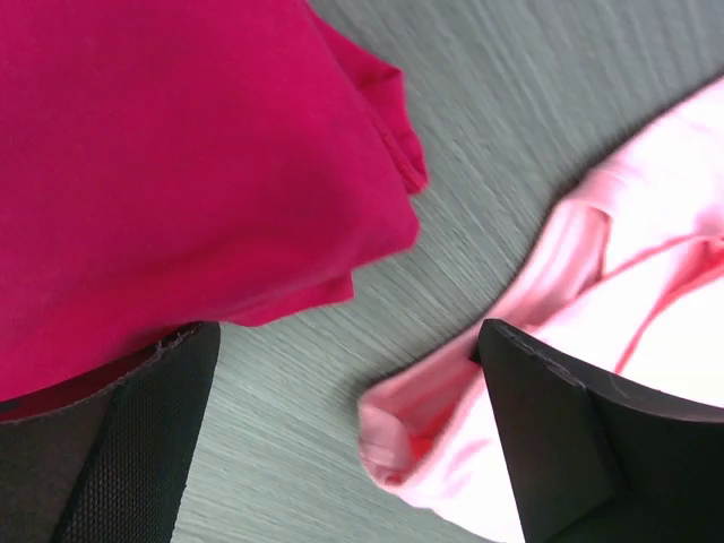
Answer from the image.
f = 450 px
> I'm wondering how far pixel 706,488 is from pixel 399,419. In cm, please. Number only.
15.2
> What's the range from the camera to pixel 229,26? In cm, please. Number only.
10.5
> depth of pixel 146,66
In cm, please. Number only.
10.7
